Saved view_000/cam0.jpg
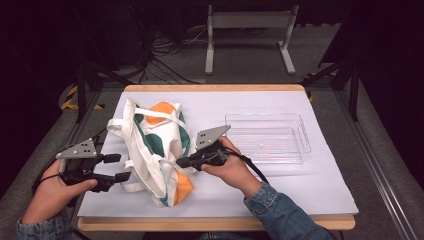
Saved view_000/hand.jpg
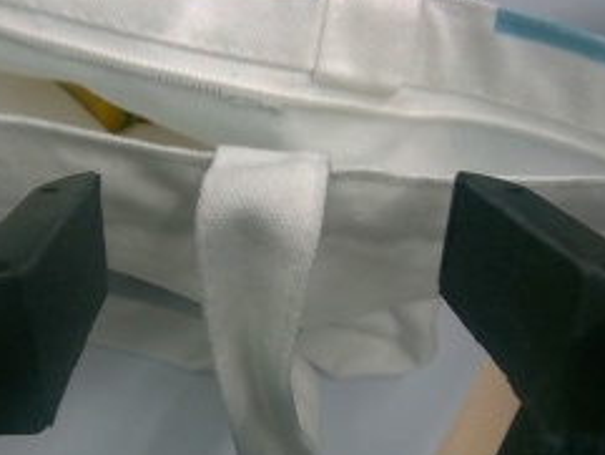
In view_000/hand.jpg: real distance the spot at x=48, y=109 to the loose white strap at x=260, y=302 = 0.137 m
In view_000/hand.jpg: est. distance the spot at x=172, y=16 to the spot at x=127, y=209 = 0.052 m
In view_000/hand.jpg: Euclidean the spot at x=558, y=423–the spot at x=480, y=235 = 0.031 m
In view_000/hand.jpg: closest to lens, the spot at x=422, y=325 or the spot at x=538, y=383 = the spot at x=538, y=383
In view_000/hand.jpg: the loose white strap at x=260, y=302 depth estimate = 0.095 m
